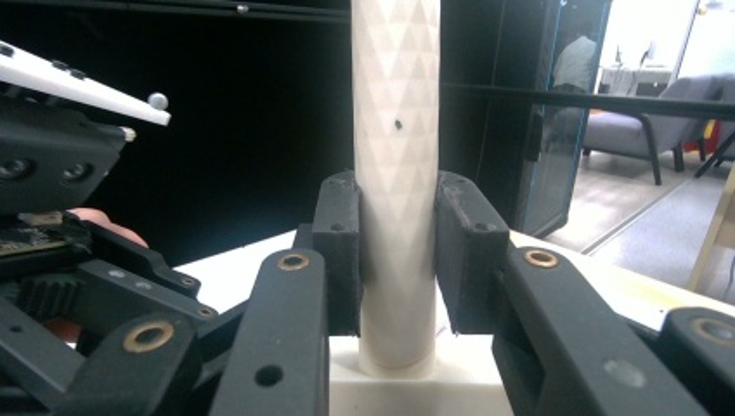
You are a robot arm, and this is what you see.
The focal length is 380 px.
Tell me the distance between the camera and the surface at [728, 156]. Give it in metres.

The distance between the camera and the surface at [728, 156] comes out to 3.23 m.

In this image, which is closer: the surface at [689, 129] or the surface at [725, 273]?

Measured from the camera, the closer of the surface at [689, 129] and the surface at [725, 273] is the surface at [725, 273].

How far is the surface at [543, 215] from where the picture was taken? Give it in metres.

The surface at [543, 215] appears at a camera distance of 1.77 m.

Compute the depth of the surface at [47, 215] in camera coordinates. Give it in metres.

The estimated depth of the surface at [47, 215] from the camera is 0.14 m.

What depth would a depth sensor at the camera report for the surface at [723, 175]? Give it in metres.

The photo places the surface at [723, 175] at a depth of 3.14 m.

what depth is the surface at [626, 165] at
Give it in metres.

Seen from the camera, the surface at [626, 165] lies at a depth of 3.40 m.

